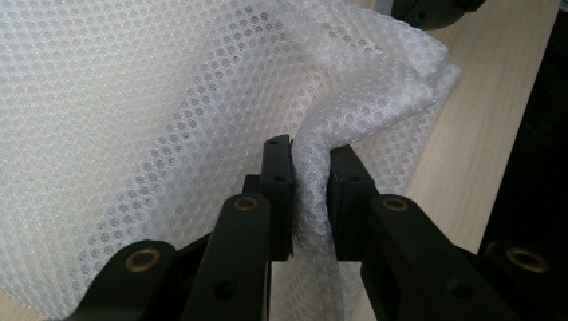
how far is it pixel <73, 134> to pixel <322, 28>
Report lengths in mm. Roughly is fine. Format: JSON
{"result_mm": 110}
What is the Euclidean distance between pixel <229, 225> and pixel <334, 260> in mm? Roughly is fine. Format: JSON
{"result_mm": 35}
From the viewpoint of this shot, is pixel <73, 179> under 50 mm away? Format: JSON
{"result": false}
